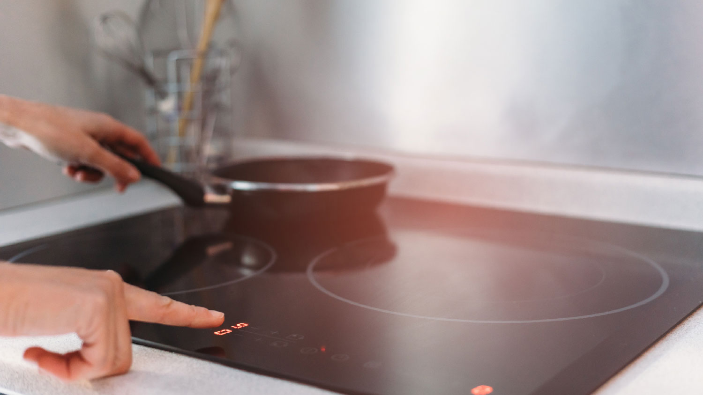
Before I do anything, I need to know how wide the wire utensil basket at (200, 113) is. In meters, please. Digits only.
0.10
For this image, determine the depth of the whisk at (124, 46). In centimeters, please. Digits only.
111
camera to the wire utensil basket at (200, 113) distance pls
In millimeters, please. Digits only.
1112
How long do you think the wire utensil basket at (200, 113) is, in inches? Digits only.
6
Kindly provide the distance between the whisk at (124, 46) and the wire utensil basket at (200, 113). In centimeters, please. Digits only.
11
